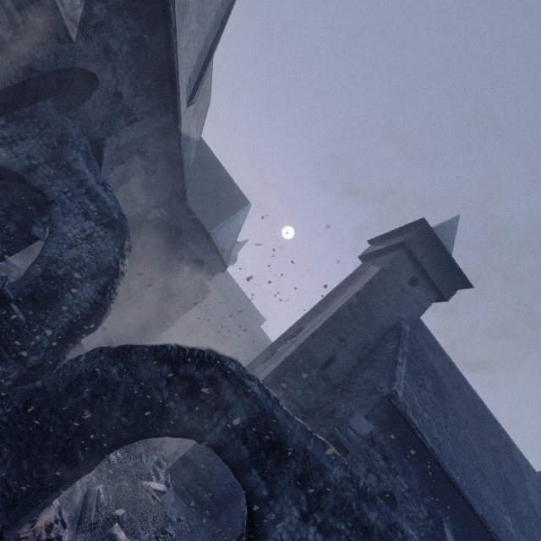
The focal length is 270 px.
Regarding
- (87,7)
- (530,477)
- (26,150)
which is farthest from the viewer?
(530,477)

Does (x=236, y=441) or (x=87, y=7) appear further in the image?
(x=87, y=7)

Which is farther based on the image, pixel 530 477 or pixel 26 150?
pixel 530 477

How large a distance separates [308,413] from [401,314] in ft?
20.6

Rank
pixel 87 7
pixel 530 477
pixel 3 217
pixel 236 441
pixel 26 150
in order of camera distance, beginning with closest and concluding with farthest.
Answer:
pixel 236 441
pixel 87 7
pixel 26 150
pixel 3 217
pixel 530 477

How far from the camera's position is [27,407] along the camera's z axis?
12.6 feet

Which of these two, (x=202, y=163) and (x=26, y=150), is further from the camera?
(x=202, y=163)

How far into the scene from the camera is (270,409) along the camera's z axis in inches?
178

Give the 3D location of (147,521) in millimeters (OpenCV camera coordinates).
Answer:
(-2872, 5872, 6316)

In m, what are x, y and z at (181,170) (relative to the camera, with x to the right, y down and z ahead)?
(-4.03, -4.53, 12.23)

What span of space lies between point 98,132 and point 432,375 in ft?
50.9

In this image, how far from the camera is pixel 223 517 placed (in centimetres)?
909

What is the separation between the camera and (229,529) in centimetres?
845

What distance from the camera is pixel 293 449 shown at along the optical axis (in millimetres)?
4395

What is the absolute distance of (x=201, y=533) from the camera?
836 centimetres

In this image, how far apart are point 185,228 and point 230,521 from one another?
1390 cm

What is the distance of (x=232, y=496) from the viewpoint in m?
9.48

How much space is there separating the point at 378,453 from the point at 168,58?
1277cm

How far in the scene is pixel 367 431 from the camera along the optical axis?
828cm

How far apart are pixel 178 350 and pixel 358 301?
31.6 feet

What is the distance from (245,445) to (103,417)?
217 cm

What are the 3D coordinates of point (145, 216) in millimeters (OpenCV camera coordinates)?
(-6810, -2932, 14773)

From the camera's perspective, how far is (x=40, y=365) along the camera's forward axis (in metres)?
5.09
